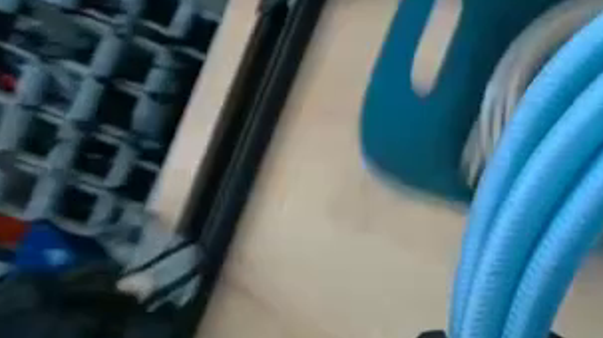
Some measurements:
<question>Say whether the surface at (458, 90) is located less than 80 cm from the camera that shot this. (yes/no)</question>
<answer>yes</answer>
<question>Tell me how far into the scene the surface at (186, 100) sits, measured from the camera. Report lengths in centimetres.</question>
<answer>~232 cm</answer>
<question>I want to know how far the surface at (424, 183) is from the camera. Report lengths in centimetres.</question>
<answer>~34 cm</answer>
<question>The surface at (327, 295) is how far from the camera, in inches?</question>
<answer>~20 in</answer>
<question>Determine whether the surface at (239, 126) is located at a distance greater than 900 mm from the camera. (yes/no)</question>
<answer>no</answer>
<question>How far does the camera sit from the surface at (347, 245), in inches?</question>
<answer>~20 in</answer>
